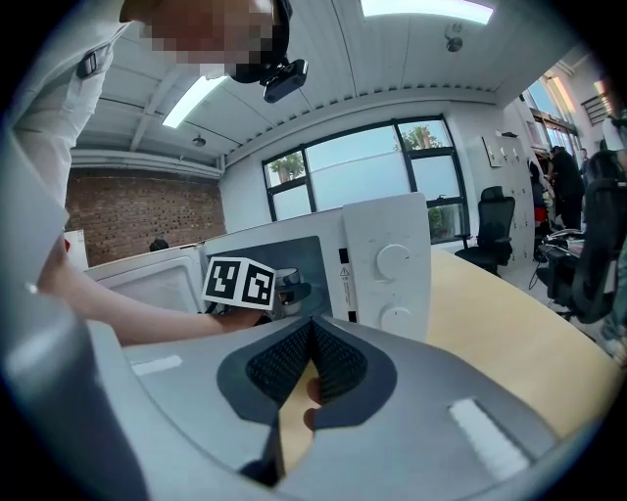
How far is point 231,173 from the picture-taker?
2846 millimetres

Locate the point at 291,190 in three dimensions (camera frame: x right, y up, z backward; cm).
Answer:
(-44.6, 111.0, -275.7)

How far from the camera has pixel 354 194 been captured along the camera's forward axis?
2.357 metres

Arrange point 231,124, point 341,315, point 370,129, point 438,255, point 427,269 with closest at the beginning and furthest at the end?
1. point 427,269
2. point 341,315
3. point 438,255
4. point 231,124
5. point 370,129

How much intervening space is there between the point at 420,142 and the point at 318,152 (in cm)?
177.6

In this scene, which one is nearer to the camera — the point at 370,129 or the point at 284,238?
the point at 284,238

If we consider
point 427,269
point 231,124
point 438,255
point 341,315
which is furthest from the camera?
point 231,124

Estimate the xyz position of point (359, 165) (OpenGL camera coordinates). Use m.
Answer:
(0.748, 1.365, -2.243)

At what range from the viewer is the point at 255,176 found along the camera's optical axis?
8.858 feet

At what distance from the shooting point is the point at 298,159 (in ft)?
8.483

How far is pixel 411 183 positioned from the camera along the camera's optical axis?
1.989 metres

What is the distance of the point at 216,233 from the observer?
113.17 inches

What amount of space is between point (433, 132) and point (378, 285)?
314.0 centimetres

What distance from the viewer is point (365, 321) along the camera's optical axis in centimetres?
18.6

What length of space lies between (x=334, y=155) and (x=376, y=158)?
0.725m

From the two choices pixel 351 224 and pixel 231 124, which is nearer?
pixel 351 224

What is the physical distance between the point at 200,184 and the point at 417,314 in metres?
3.755

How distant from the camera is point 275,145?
7.842ft

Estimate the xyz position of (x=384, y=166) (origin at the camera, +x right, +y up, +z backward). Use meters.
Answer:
(1.141, 1.311, -2.106)

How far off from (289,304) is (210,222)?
3359mm

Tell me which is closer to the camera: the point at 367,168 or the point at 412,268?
the point at 412,268

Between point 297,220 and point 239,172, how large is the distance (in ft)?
11.128

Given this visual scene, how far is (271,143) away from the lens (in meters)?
2.392
